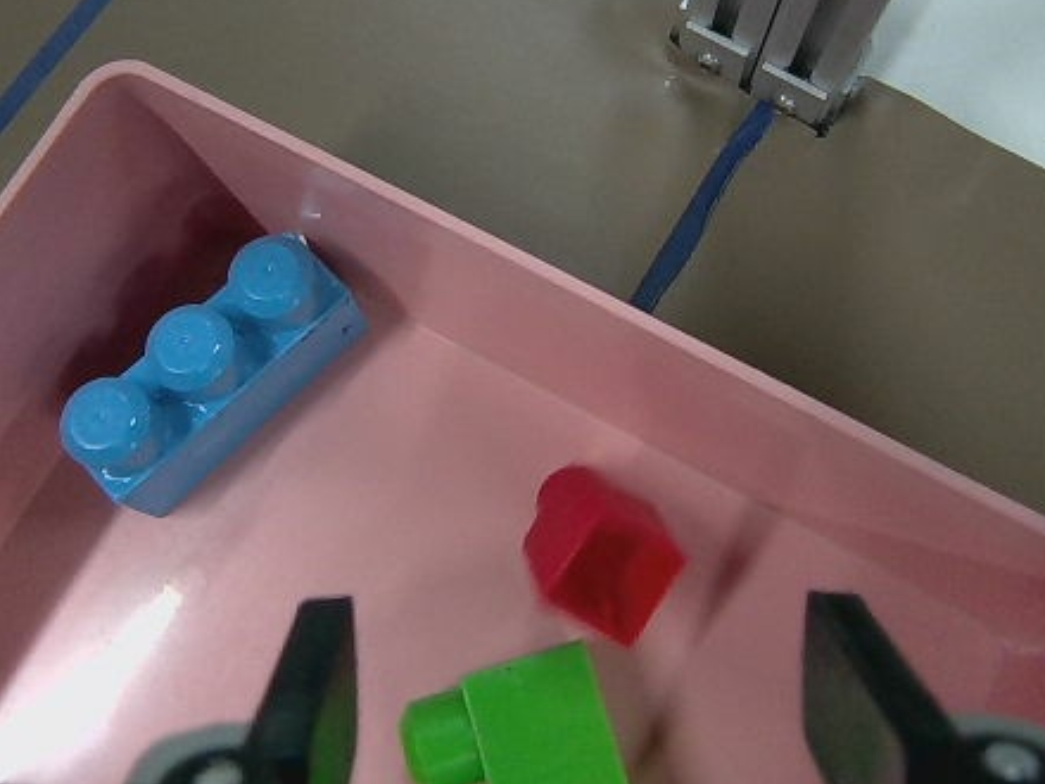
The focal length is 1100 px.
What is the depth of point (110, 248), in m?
0.338
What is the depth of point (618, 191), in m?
0.392
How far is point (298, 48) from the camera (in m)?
0.416
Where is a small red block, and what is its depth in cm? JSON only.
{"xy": [604, 559], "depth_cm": 33.5}
